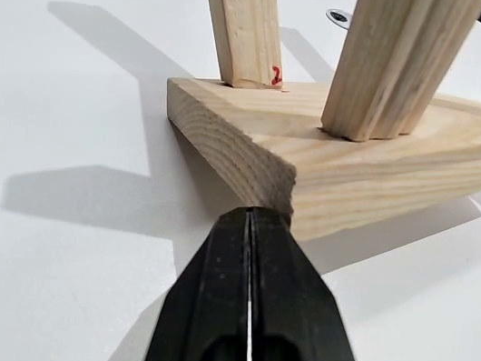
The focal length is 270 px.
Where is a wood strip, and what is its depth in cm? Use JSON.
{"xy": [244, 6], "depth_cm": 14.1}
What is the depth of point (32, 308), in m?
0.10
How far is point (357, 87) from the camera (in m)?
0.10
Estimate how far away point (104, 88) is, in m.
0.18
